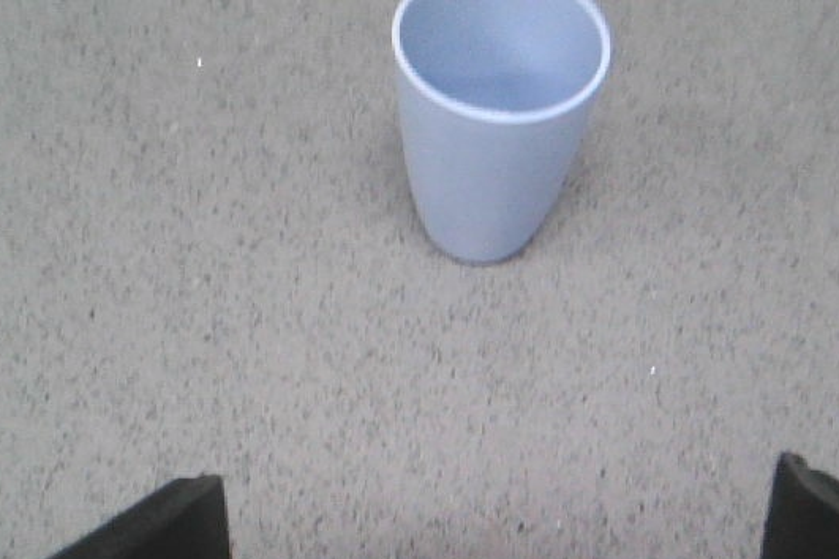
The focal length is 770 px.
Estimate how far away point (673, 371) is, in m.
0.340
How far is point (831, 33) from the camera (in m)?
0.456
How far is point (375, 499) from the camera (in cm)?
30.1
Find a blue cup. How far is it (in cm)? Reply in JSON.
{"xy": [500, 78], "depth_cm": 33.1}
